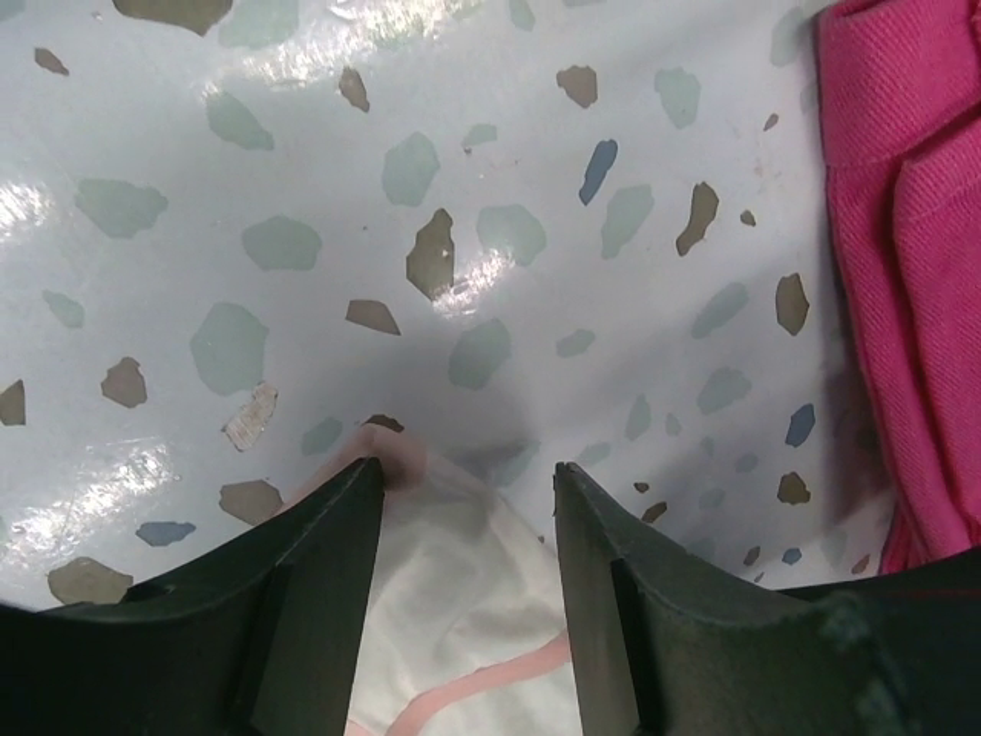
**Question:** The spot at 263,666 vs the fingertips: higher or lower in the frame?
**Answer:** Lower.

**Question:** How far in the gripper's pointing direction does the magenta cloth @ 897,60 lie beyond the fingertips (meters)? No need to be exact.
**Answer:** 0.07 meters.

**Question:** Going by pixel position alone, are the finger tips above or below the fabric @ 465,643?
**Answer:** Above.

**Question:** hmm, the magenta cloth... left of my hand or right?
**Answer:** Right.

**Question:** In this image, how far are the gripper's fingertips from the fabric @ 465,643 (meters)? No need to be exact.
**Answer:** 0.07 meters.

